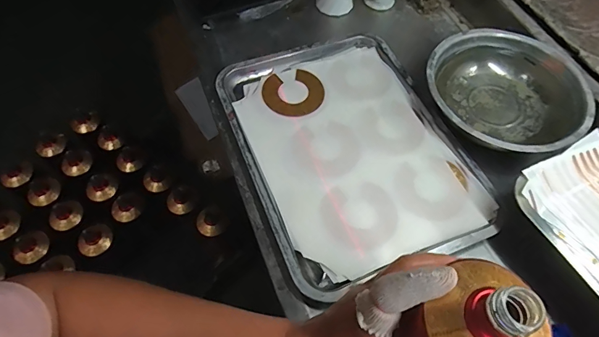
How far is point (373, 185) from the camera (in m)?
0.480
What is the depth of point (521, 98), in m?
0.492
